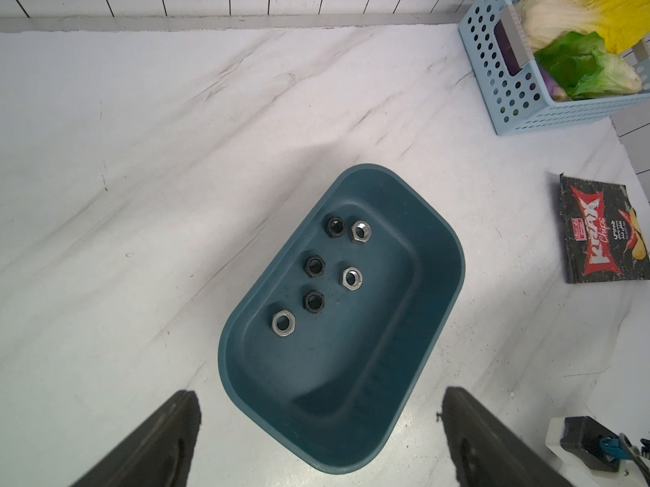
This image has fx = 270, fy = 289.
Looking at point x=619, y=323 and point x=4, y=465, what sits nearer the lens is point x=4, y=465.
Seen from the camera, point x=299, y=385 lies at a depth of 27.6 cm.
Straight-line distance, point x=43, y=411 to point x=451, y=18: 69.5 cm.
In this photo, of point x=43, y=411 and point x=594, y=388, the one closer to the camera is point x=43, y=411.
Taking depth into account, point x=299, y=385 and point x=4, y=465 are 23.4 cm apart.
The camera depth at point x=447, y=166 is 39.4 cm.
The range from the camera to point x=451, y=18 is 46.6 cm.
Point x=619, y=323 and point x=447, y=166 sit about 35.8 cm from each other.
